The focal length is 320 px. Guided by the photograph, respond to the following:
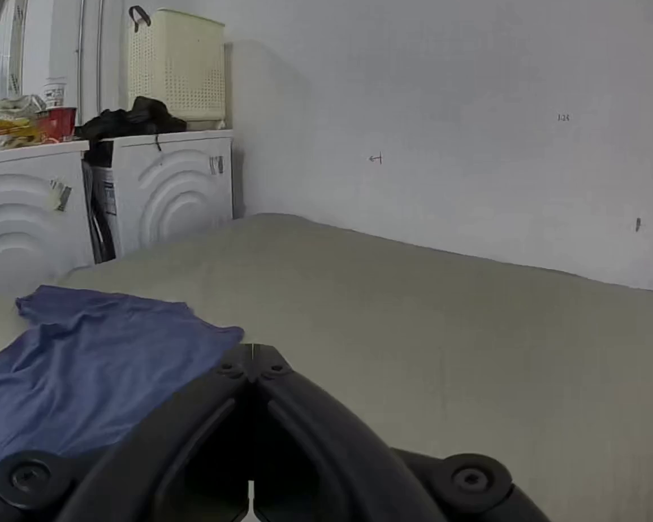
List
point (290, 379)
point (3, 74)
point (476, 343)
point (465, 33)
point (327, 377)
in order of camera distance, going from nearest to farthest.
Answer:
1. point (290, 379)
2. point (327, 377)
3. point (476, 343)
4. point (465, 33)
5. point (3, 74)

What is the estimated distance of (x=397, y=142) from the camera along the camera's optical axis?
1.052 meters

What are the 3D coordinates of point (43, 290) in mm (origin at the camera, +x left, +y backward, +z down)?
(608, -519, 95)

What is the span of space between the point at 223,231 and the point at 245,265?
29.2 cm

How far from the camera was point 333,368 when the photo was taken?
1.602 ft

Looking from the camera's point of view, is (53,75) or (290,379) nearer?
(290,379)

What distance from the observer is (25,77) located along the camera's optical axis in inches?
46.62

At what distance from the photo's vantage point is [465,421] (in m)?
0.390

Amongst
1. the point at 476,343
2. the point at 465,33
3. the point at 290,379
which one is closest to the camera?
the point at 290,379

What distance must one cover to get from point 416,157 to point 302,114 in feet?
1.589

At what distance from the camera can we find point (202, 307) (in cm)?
60.7

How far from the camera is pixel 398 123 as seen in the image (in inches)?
40.48

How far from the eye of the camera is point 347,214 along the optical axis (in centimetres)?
123.4

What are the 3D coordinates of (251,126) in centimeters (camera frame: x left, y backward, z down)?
(32.3, -131.0, -59.5)

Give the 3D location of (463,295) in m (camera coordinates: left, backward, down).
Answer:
(-0.330, -0.743, 0.089)

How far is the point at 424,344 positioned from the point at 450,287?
0.272 metres

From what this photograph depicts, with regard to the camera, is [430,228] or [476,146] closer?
[476,146]

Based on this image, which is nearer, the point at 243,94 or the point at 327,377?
the point at 327,377

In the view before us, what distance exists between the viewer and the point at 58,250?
0.681m

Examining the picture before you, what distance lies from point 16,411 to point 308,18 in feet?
4.692

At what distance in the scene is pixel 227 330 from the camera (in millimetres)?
545

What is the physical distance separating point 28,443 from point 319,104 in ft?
4.175

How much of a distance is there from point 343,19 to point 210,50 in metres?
0.569
